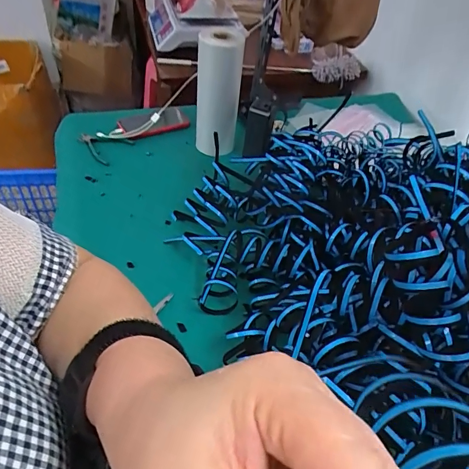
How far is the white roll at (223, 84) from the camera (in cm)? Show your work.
Edges: (219, 28), (213, 156)
Actual size ≈ 28.9 cm
Apparent size = √((219 - 213)² + (156 - 28)²) = 128 px
Focal length ≈ 400 px
Distance from the camera = focal length · actual size / apparent size = 400 · 28.9 / 128 = 90.3 cm
